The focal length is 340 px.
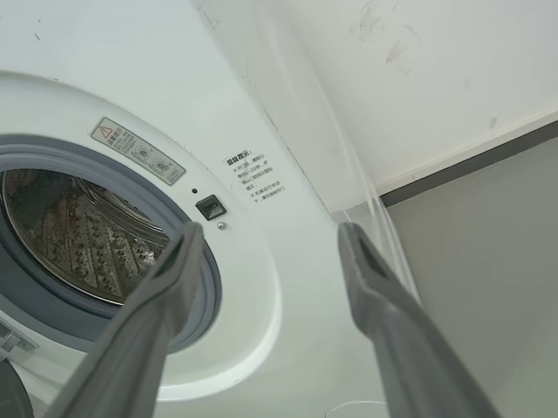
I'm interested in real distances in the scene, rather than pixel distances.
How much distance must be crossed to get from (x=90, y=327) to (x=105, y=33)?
0.438m

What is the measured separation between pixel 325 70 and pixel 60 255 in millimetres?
694

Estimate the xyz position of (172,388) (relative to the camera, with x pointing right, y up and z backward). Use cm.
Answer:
(-16.3, -27.4, -50.9)

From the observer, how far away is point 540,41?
0.713 meters

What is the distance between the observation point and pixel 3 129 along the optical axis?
0.964ft

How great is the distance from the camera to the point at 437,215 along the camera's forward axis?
84.9cm

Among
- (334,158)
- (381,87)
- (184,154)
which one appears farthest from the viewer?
(381,87)

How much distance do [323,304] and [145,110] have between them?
25.0cm

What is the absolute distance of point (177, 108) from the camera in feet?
0.824

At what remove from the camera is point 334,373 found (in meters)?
0.427

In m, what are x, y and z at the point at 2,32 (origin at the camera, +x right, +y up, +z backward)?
(-0.198, 0.127, -0.231)

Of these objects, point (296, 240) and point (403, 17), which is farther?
point (403, 17)

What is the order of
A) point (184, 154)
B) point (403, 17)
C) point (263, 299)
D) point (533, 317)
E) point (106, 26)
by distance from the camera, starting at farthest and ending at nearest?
point (403, 17)
point (533, 317)
point (263, 299)
point (184, 154)
point (106, 26)

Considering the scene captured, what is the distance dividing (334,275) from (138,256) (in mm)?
597

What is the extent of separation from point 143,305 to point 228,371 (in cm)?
44.5

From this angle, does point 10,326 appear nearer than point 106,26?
No

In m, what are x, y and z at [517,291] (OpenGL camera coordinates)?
(0.413, -0.143, -0.599)

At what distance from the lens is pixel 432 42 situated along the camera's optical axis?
2.424ft

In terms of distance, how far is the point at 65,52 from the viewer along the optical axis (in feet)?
0.772

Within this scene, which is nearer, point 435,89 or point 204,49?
point 204,49

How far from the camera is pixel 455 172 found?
0.894 metres

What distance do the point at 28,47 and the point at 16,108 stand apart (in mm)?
70

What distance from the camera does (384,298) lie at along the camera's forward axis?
0.080m
